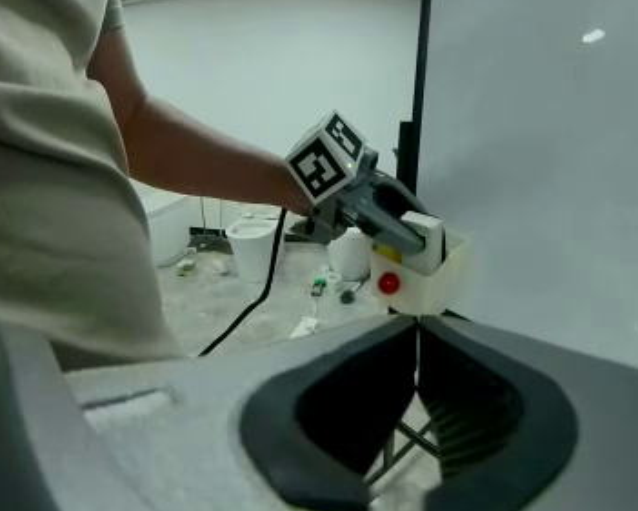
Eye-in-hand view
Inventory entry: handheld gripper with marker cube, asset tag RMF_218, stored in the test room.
Where along the depth axis is the cream box at x=420, y=284, counting from the camera? Tell me briefly. Approximately 34.6 centimeters.
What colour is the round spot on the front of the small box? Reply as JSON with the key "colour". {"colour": "red"}
What's the camera's distance to pixel x=384, y=0? Tell me briefly. Depth: 174.4 centimeters.
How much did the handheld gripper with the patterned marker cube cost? The photo can't show what it cost, so I can't tell.
How far are the cream box at x=420, y=284 and pixel x=564, y=39 from each other? Answer in a sentence. I'd say 36.4 centimeters.
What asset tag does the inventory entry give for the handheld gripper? The asset tag given is RMF_218.
Tell me the distance from the viewpoint to pixel x=602, y=124. Answer in a sentence. It's about 16.3 centimeters away.
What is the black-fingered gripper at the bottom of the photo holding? Nothing; it's empty.
